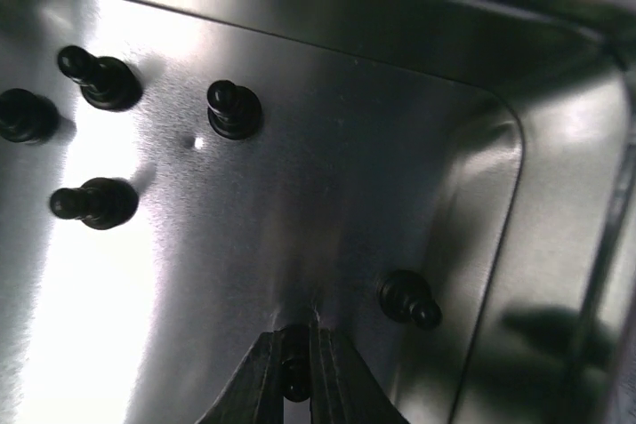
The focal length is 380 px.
Q: How broad is the tiny black pawn at pixel (103,76)?
A: 14 millimeters
Q: Give me a length estimate for the tiny black pawn at pixel (103,76).
A: 24 millimeters
